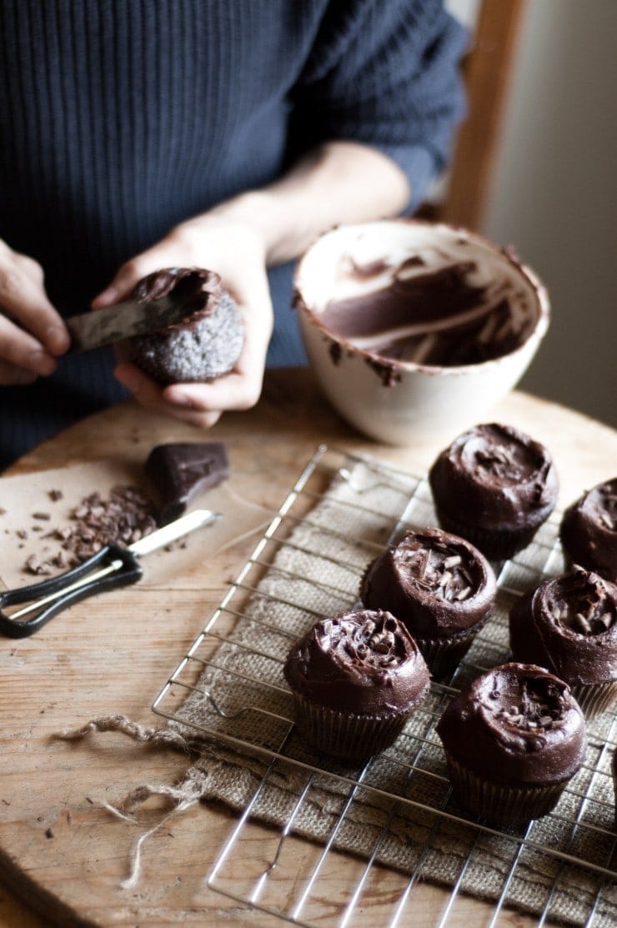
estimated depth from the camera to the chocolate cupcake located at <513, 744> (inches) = 28.1
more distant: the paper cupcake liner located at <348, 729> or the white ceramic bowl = white ceramic bowl
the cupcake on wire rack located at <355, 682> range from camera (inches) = 28.9
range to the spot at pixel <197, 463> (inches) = 35.7
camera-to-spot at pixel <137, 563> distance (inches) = 33.4
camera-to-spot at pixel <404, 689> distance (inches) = 29.1
